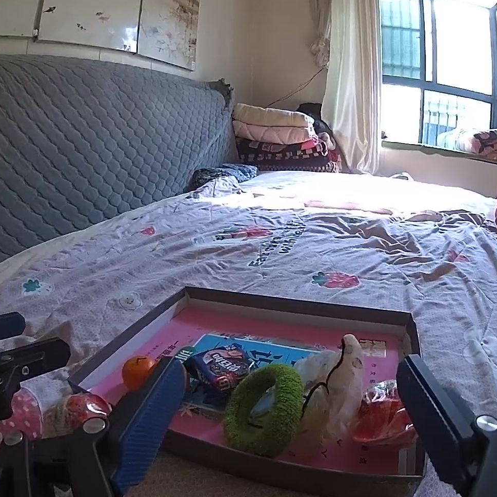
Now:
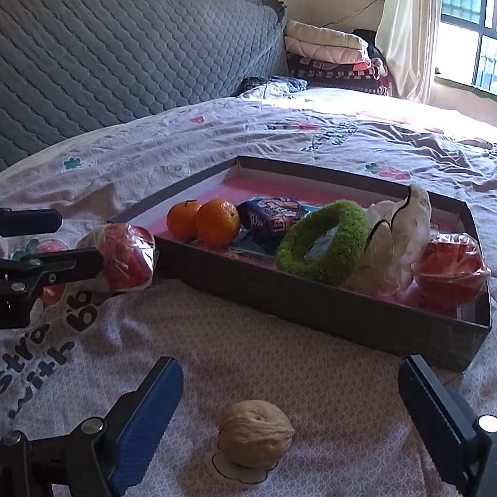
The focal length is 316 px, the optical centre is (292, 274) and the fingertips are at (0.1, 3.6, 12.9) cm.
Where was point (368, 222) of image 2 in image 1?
[303, 387]
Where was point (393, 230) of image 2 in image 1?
[329, 391]
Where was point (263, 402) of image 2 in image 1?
out of view
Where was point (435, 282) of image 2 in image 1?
[368, 444]
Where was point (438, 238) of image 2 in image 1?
[372, 393]
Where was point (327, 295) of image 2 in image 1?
[271, 465]
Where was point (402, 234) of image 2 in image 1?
[336, 396]
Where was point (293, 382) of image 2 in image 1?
out of view
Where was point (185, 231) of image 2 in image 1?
[139, 386]
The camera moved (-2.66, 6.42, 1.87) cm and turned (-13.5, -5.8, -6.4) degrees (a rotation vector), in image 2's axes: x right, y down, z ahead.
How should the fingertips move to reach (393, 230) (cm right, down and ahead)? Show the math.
Same point in image 1: (329, 391)
Lens distortion: too large to triangulate
Depth by eye ≈ 19.7 cm
Right of the camera ≈ 6.6 cm
Down from the camera ≈ -2.9 cm
From the fingertips = (right, down, depth) - fingertips = (6.6, -2.9, 19.7) - (0.1, 3.6, 12.9) = (6.5, -6.5, 6.8) cm
Between the fingers? no
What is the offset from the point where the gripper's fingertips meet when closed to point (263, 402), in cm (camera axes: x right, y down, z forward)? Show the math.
Same point in image 1: out of view, so can't triangulate
Depth by eye ≈ 13.8 cm
Right of the camera ≈ -1.4 cm
Down from the camera ≈ 5.9 cm
From the fingertips = (right, down, depth) - fingertips = (-1.4, 5.9, 13.8) - (0.1, 3.6, 12.9) = (-1.5, 2.3, 0.9) cm
Between the fingers? no
